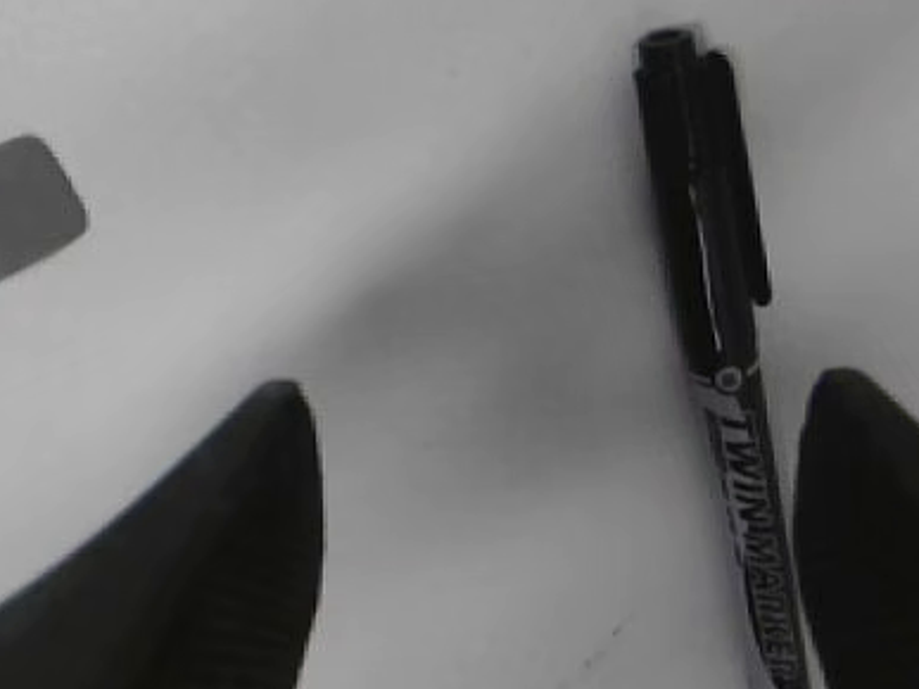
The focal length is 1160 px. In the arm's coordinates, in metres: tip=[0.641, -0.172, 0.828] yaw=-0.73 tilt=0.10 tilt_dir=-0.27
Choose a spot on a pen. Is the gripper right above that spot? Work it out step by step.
Pen: pixel (687, 93)
Spot straight below the gripper: (530, 277)
Gap right in the image: about 0.019 m
Gap up in the image: about 0.029 m
Image right, in the arm's axes = (cos(yaw), sin(yaw)) = (cos(-0.73), sin(-0.73)) = (0.745, -0.667)
Image up, in the arm's axes = (-sin(yaw), cos(yaw)) = (0.667, 0.745)
Move = gap right * image right + gap up * image up = 0.019 * (0.745, -0.667) + 0.029 * (0.667, 0.745) = (0.033, 0.009) m
Goal = tip + move = (0.641, -0.172) + (0.033, 0.009) = (0.674, -0.163) m
Distance to move = sqrt(0.033^2 + 0.009^2) = 0.034 m
Lined up (within 0.02 m)? 0.034 >= 0.02, so no
